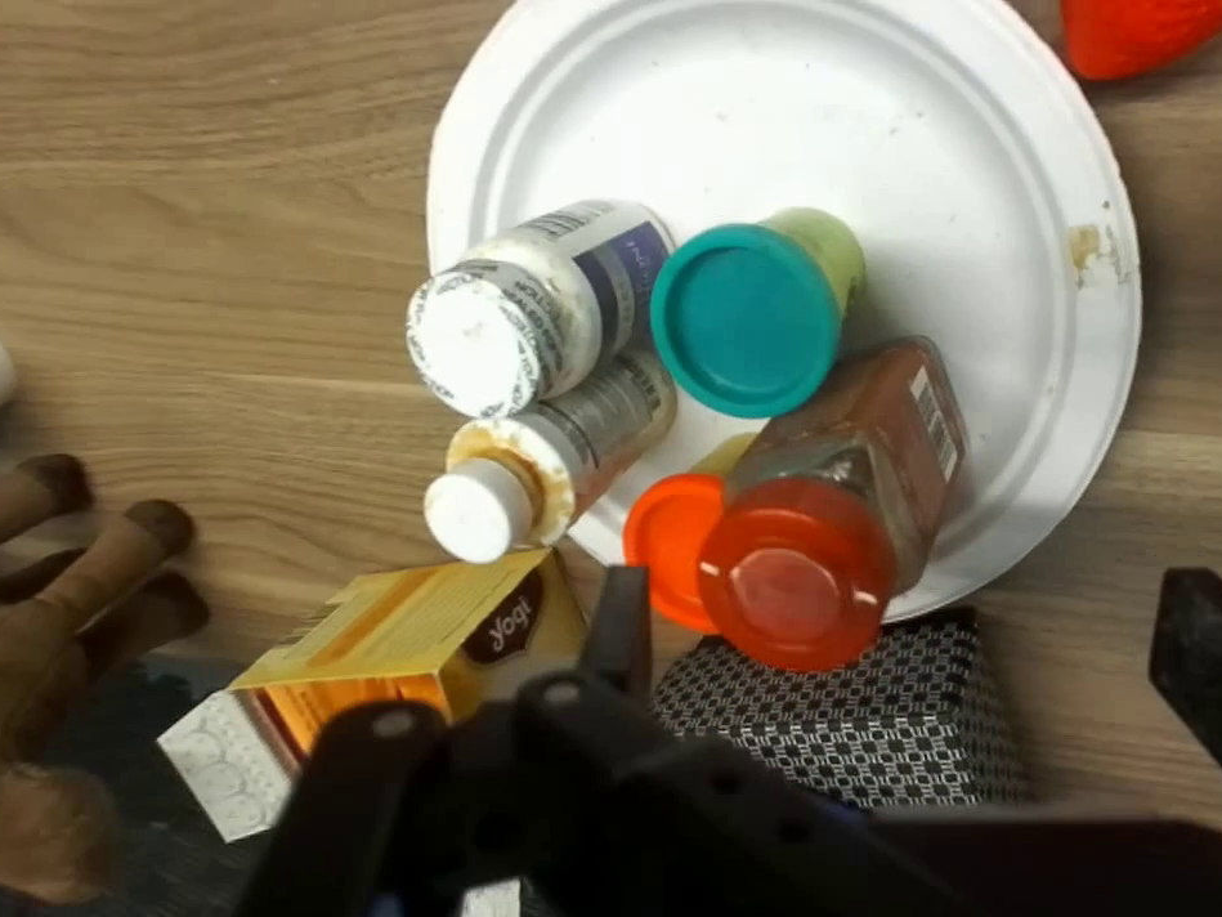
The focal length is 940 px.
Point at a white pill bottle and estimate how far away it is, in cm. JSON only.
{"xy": [544, 290], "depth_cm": 23.9}
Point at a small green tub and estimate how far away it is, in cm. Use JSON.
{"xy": [743, 316], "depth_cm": 24.4}
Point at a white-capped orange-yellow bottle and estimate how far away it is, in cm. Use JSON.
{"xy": [576, 443], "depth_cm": 26.4}
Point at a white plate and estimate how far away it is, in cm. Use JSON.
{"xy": [943, 155], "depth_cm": 25.6}
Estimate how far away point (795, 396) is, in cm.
24.5
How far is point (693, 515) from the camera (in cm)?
27.4
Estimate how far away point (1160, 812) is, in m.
0.329
